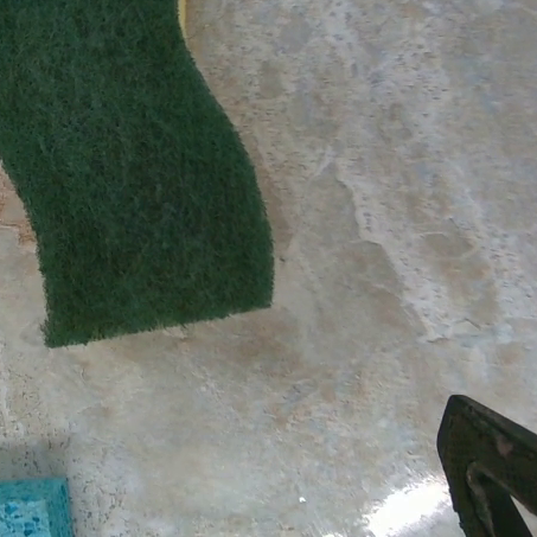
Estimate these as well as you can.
[request] In image pixel coordinates, with x growing rightward, does the light blue sponge near <25, 507> have a larger x value than the green sponge near <125, 160>?
[reply] no
[request] Does moving the green sponge near <125, 160> to the image centre require decreasing its x-coordinate?
[reply] no
[request] Swinging the camera left or right: which one points it more away from the light blue sponge near <25, 507>?
[reply] right
